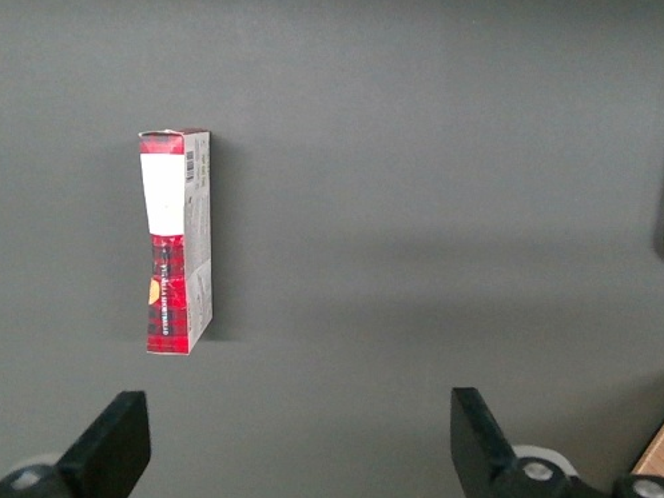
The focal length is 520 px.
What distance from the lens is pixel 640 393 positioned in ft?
1.905

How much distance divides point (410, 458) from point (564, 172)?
359 mm

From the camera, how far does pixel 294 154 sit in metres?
0.516

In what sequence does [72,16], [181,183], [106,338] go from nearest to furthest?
1. [181,183]
2. [72,16]
3. [106,338]

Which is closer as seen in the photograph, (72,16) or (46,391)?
(72,16)

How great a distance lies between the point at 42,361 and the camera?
570mm

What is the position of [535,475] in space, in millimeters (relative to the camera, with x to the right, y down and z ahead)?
(38, 42, 97)

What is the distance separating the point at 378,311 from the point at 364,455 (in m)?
0.175

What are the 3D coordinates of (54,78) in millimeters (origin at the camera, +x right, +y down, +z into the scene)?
(-270, -167, 496)

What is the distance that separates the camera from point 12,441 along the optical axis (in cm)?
59.9

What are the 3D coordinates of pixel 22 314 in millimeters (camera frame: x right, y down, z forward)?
(-332, 70, 556)

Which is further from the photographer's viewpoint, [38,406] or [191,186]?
[38,406]

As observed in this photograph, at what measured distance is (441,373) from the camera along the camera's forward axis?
1.900 ft

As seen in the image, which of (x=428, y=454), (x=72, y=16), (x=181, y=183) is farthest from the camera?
(x=428, y=454)

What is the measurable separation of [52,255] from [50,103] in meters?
0.156

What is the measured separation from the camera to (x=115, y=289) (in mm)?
551

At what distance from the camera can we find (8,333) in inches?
22.09

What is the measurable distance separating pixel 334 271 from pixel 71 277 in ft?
0.911

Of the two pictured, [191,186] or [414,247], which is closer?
[191,186]

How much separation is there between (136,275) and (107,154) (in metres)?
0.130

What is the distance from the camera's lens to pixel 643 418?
58.7cm

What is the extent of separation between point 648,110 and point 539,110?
0.361ft

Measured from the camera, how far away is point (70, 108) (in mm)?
503
